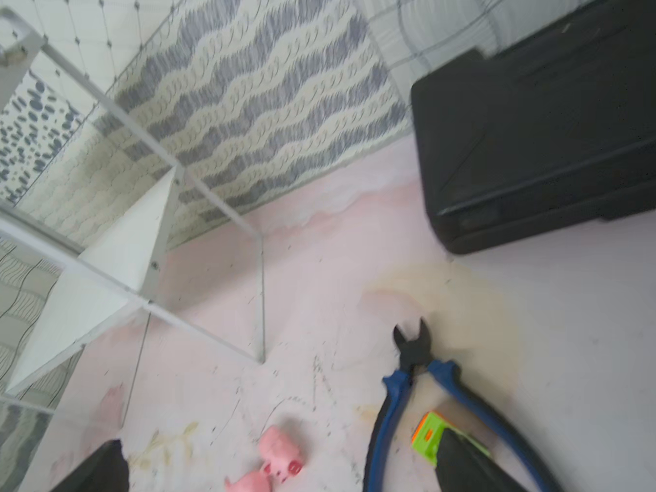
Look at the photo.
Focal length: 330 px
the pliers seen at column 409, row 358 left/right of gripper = right
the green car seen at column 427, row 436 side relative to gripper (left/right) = right
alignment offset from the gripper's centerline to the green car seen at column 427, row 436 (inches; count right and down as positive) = 3.7, 3.8
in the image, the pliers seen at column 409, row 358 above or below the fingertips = above
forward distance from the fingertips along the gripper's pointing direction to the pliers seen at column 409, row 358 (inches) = 5.5
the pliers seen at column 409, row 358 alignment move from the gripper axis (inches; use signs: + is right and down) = 4.0, 3.4
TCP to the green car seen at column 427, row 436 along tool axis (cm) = 8.2
